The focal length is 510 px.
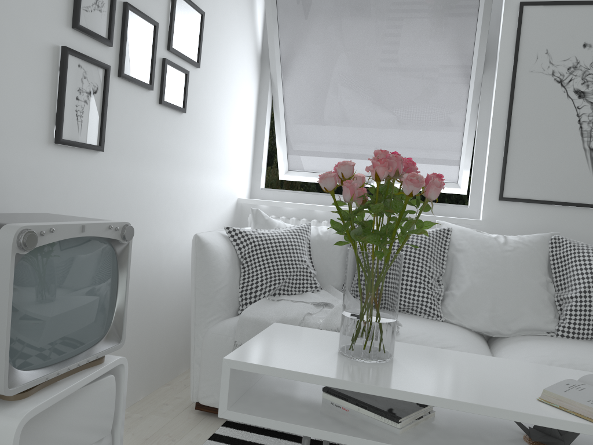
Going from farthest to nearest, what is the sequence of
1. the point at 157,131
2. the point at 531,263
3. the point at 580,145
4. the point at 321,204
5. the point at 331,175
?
the point at 321,204
the point at 580,145
the point at 531,263
the point at 157,131
the point at 331,175

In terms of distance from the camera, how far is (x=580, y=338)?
2171mm

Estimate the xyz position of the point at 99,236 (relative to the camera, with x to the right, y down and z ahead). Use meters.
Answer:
(-0.49, 0.03, 1.26)

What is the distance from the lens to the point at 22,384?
3.52 ft

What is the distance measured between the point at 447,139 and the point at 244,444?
2.21 metres

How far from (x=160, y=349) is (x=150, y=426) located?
44 centimetres

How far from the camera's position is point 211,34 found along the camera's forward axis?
260 centimetres

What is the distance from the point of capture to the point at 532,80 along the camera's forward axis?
9.05ft

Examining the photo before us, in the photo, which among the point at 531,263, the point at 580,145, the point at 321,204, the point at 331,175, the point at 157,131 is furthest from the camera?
the point at 321,204

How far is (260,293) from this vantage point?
234 centimetres

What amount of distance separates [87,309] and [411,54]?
2.46 meters

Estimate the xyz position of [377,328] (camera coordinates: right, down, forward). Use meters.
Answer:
(0.22, 0.29, 1.42)

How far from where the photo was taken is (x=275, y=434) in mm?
2060

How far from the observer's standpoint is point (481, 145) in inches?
117

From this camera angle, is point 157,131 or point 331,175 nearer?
point 331,175

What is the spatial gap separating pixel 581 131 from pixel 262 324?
77.6 inches

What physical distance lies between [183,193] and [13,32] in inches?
45.1

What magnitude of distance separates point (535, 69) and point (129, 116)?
212 cm

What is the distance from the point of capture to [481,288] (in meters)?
2.32

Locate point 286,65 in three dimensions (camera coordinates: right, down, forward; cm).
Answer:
(-6, -101, 328)

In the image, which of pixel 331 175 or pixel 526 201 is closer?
pixel 331 175

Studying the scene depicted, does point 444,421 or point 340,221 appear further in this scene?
point 340,221

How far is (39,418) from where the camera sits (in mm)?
1157
